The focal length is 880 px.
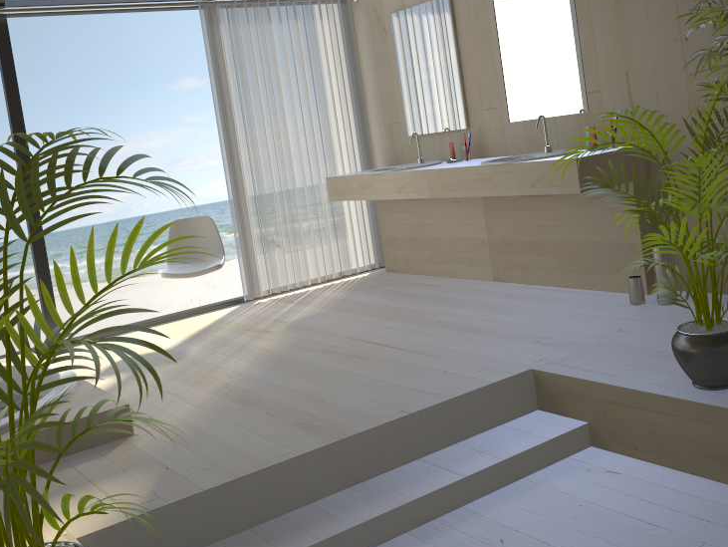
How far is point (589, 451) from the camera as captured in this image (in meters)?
3.38

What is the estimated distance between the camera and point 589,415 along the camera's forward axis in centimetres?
340

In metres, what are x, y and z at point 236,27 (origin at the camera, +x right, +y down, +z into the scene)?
(-0.87, -1.68, 5.92)

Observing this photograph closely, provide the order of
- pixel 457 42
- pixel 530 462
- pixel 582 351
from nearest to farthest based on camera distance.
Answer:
pixel 530 462
pixel 582 351
pixel 457 42

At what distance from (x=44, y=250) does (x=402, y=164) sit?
7.87ft

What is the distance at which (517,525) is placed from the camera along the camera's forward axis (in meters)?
2.89

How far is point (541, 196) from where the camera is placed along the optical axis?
507cm

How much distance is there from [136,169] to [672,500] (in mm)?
14016

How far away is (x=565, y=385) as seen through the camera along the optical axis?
3.47 meters

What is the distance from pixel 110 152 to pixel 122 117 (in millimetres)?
14205

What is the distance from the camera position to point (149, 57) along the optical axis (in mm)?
15577

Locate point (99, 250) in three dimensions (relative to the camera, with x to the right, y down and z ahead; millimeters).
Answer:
(-4649, -414, 15630)

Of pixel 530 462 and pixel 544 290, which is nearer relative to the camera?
pixel 530 462

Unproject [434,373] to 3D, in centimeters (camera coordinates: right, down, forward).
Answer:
(30, 42, 377)

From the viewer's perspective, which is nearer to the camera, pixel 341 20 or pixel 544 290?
pixel 544 290

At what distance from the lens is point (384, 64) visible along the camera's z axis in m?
6.29

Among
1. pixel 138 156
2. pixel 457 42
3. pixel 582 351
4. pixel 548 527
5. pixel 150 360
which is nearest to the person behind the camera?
pixel 138 156

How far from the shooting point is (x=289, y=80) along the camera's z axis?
613 centimetres

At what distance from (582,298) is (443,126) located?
170 centimetres

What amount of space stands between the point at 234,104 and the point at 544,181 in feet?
8.05

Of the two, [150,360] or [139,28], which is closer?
[150,360]

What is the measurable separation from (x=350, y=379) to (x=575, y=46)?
2298 mm

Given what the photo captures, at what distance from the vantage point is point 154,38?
1556 centimetres
